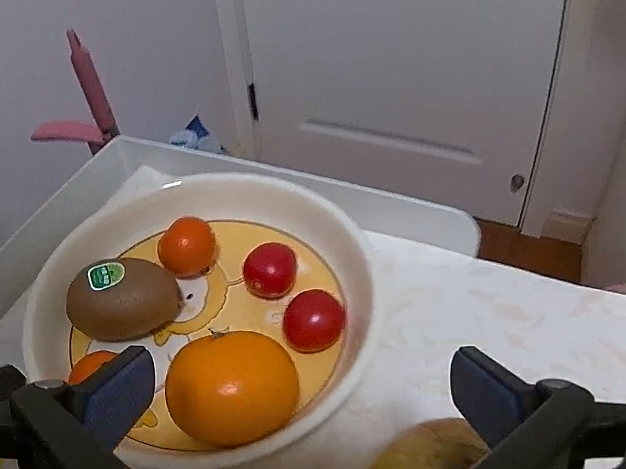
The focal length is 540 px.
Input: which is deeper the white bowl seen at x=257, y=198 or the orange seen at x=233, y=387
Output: The white bowl.
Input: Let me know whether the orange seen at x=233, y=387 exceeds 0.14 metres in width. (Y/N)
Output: N.
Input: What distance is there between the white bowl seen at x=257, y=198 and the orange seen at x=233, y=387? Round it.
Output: Roughly 0.16 metres.
